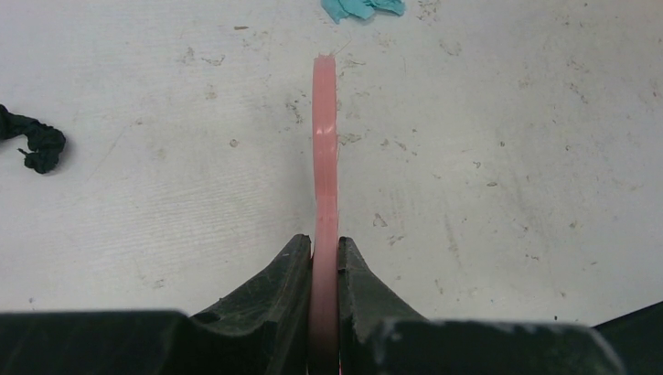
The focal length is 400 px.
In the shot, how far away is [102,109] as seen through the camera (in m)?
0.324

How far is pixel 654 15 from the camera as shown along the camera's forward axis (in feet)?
1.562

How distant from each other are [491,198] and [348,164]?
0.473 ft

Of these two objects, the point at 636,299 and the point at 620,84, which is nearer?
the point at 636,299

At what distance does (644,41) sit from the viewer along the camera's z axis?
0.464m

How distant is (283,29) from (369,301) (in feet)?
1.116

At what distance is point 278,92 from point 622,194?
0.373 metres

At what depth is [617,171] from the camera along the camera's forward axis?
16.40 inches

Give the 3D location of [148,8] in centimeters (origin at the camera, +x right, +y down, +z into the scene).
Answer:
(-15.9, -15.6, 35.0)

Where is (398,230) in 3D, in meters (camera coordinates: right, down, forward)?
(0.060, 0.039, 0.353)

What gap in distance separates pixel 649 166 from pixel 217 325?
51.9 cm

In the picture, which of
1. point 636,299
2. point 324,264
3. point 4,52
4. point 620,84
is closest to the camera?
point 324,264

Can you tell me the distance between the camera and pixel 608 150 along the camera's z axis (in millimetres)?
420

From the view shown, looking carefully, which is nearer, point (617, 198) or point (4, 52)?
point (4, 52)

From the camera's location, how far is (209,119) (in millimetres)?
340

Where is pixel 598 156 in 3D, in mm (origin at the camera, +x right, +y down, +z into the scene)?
(286, -33, 415)

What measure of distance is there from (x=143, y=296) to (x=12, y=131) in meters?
0.158

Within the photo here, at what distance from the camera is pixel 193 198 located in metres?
0.324

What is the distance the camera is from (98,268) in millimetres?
299

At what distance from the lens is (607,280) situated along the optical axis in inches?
15.20

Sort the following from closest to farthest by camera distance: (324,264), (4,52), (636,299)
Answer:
(324,264)
(4,52)
(636,299)

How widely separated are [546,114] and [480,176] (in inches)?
4.35

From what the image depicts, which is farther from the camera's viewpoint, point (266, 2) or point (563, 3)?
point (563, 3)
